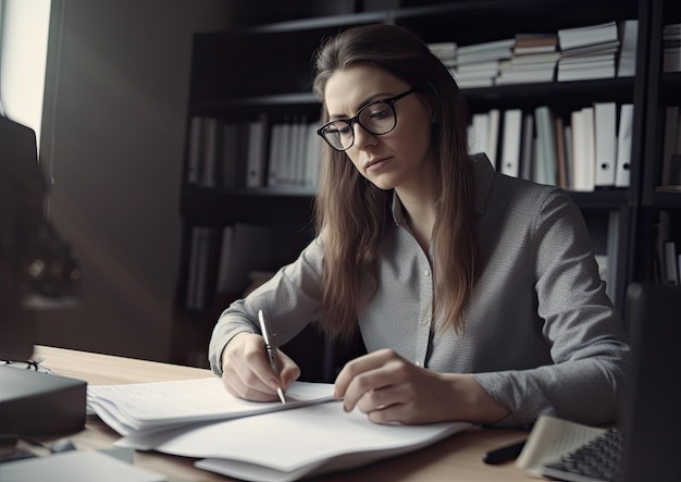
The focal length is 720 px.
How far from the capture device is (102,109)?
8.89ft

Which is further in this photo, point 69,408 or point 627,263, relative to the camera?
point 627,263

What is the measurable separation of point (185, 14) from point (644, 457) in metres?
2.86

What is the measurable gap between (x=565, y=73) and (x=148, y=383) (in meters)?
1.79

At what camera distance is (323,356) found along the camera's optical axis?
268cm

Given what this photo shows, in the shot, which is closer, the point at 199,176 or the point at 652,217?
the point at 652,217

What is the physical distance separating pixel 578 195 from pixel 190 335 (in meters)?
1.62

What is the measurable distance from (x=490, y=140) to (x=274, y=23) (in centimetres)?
118

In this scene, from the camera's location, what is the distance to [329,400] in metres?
1.01

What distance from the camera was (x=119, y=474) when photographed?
62cm

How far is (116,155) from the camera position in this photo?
109 inches

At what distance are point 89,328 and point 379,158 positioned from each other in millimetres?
1665

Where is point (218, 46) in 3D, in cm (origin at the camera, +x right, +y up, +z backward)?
(-51, 81, -299)

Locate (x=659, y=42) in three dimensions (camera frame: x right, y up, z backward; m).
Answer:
(0.97, 0.60, -2.18)

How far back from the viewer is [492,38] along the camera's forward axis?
2.63 meters

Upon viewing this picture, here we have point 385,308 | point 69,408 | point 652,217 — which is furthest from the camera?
point 652,217

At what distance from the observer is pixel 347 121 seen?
1.41 metres

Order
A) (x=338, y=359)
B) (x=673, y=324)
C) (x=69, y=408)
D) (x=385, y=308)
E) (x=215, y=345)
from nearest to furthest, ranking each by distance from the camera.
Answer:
(x=673, y=324)
(x=69, y=408)
(x=215, y=345)
(x=385, y=308)
(x=338, y=359)

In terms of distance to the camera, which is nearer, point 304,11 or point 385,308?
point 385,308

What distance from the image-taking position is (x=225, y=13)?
3.10 m

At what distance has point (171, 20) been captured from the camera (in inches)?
117

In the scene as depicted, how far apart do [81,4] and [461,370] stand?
2.04 metres

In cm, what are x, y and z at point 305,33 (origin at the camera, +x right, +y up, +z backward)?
(-14, 83, -285)
